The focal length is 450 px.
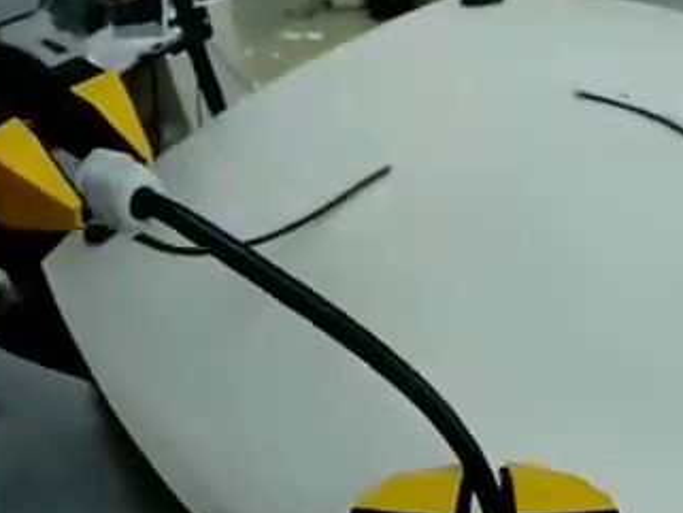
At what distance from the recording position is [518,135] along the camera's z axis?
1.409 feet

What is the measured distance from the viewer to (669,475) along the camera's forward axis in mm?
171

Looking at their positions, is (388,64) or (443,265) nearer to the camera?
(443,265)

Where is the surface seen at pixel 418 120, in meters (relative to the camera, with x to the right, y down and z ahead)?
(0.083, -0.156, 0.493)

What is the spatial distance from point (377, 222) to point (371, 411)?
0.566 feet

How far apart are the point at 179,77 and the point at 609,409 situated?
1983mm

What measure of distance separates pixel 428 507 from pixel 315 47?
3470mm

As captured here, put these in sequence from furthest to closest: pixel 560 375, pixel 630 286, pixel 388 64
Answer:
pixel 388 64 → pixel 630 286 → pixel 560 375

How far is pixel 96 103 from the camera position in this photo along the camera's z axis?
0.447 ft

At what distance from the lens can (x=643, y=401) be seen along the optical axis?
8.13 inches

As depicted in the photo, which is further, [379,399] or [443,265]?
[443,265]

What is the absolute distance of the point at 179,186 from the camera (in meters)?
0.518

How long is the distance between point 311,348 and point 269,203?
0.184 metres

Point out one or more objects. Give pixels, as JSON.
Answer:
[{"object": "black cable", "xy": [324, 322]}, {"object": "small white cable gland", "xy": [111, 186]}]

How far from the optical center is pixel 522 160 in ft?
1.300

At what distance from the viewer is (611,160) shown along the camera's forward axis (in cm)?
36.5

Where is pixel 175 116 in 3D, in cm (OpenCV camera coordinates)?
(-83.5, -64.9, 200.7)

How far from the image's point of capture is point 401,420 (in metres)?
0.249
